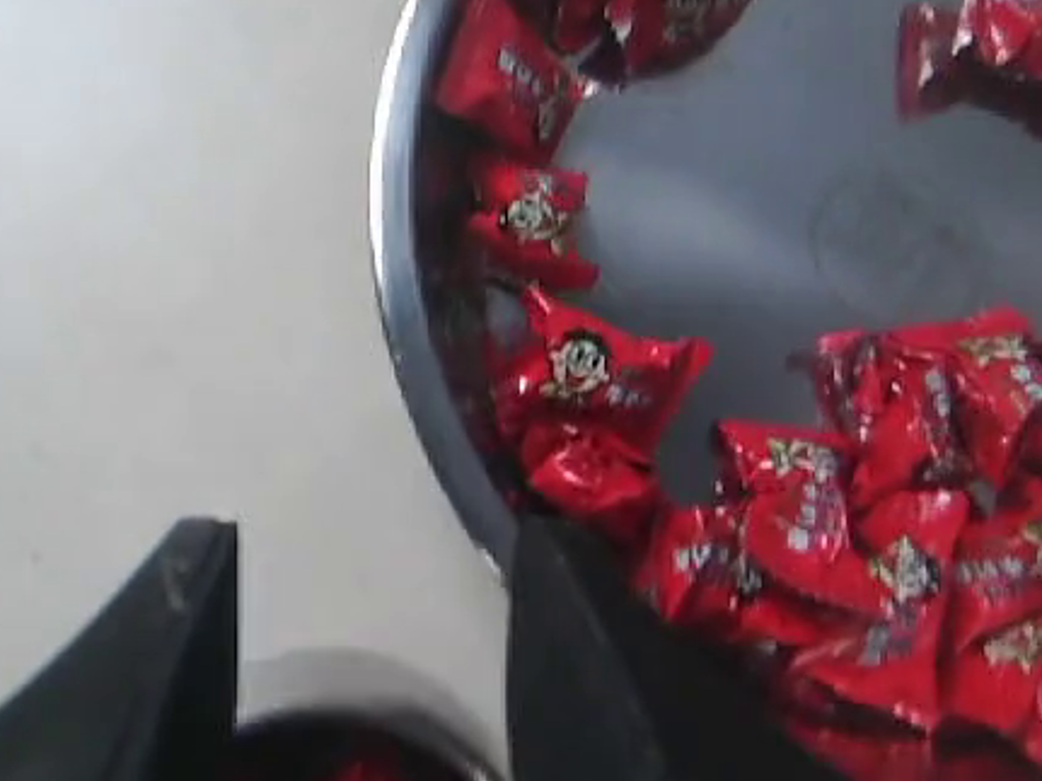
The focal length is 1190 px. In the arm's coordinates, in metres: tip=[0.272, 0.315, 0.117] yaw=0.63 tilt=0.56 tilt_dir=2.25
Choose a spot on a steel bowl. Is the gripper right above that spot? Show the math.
Steel bowl: at (767, 213)
Where the gripper would land: (388, 568)
Offset right in the image ≈ 0.084 m
Offset up in the image ≈ 0.078 m
Image right, in the arm's axes = (cos(yaw), sin(yaw)) = (cos(0.63), sin(0.63)) = (0.808, 0.589)
Image up, in the arm's axes = (-sin(yaw), cos(yaw)) = (-0.589, 0.808)
Move = offset right × image right + offset up × image up = 0.084 × (0.808, 0.589) + 0.078 × (-0.589, 0.808) = (0.022, 0.113) m
Target = tip + move = (0.272, 0.315) + (0.022, 0.113) = (0.294, 0.428) m
Distance to move = √(0.022² + 0.113²) = 0.115 m
Lined up (within 0.02 m)? 0.115 ≥ 0.02, so no
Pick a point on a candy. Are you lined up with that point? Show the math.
Candy: at (521, 226)
Where the gripper would land: (388, 568)
Offset right in the image ≈ 0.026 m
Offset up in the image ≈ 0.068 m
Image right, in the arm's axes = (cos(yaw), sin(yaw)) = (cos(0.63), sin(0.63)) = (0.808, 0.589)
Image up, in the arm's axes = (-sin(yaw), cos(yaw)) = (-0.589, 0.808)
Move = offset right × image right + offset up × image up = 0.026 × (0.808, 0.589) + 0.068 × (-0.589, 0.808) = (-0.019, 0.070) m
Target = tip + move = (0.272, 0.315) + (-0.019, 0.070) = (0.253, 0.385) m
Distance to move = √((-0.019)² + 0.070²) = 0.073 m
Lined up (within 0.02 m)? 0.073 ≥ 0.02, so no
